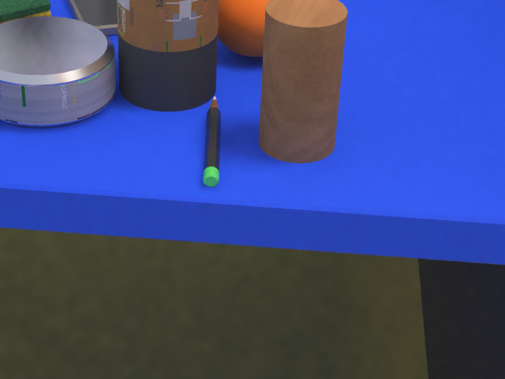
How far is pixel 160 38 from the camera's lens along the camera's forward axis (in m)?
0.673

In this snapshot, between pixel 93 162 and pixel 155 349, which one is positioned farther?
pixel 155 349

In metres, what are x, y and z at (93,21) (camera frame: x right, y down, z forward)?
(-0.106, -0.112, 0.780)

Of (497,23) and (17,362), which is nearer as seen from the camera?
(497,23)

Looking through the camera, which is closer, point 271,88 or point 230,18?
point 271,88

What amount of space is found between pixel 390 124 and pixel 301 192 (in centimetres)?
9.5

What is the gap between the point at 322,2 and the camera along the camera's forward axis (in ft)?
2.094

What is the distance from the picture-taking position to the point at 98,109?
687 millimetres

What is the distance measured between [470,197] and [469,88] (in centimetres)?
12.6

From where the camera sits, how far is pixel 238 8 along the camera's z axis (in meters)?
0.728

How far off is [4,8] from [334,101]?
0.740 ft

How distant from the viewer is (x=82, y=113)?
0.679 m

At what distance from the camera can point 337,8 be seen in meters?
0.633

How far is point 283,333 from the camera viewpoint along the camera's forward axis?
6.438ft

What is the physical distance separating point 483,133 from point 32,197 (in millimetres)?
266

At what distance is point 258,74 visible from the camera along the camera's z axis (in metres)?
0.745

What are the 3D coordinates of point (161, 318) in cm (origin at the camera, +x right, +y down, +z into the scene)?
(-15.5, 21.9, 198.1)
